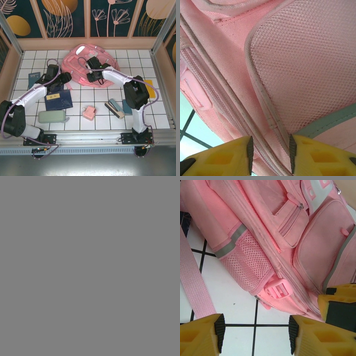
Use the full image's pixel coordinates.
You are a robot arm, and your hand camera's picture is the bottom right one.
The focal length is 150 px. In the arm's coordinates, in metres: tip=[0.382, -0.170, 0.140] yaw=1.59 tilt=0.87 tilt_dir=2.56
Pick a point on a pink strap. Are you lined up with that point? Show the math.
Pink strap: at (183, 264)
Spot straight below the gripper: (204, 311)
Offset right in the picture ≈ -0.032 m
Offset up in the picture ≈ 0.061 m
Picture right, in the arm's axes = (cos(yaw), sin(yaw)) = (cos(1.59), sin(1.59)) = (-0.019, 1.000)
Picture up, in the arm's axes = (-sin(yaw), cos(yaw)) = (-1.000, -0.019)
Move = offset right * picture right + offset up * picture up = -0.032 * (-0.019, 1.000) + 0.061 * (-1.000, -0.019) = (-0.060, -0.033) m
Target = tip + move = (0.382, -0.170) + (-0.060, -0.033) = (0.322, -0.203) m
Distance to move = sqrt((-0.060)^2 + (-0.033)^2) = 0.068 m
Lined up (within 0.02 m)? 0.068 >= 0.02, so no
